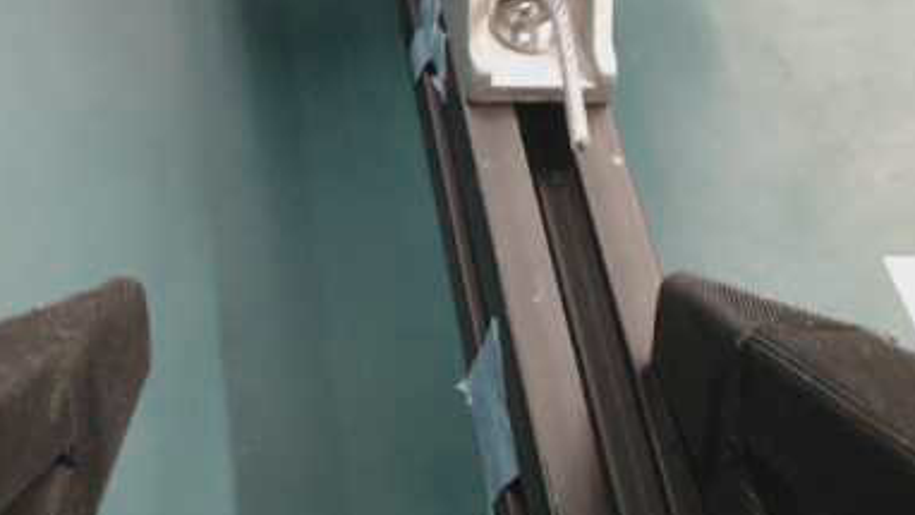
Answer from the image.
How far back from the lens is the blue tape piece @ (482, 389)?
Approx. 17.6 cm
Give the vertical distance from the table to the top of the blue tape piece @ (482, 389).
Approx. 3.0 cm
